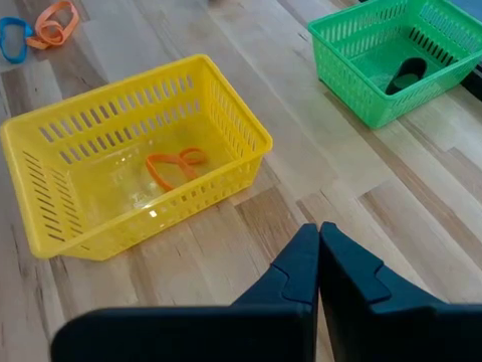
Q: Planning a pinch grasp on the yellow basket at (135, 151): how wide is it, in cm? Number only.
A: 15.3
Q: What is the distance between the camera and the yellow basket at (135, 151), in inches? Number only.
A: 10.9
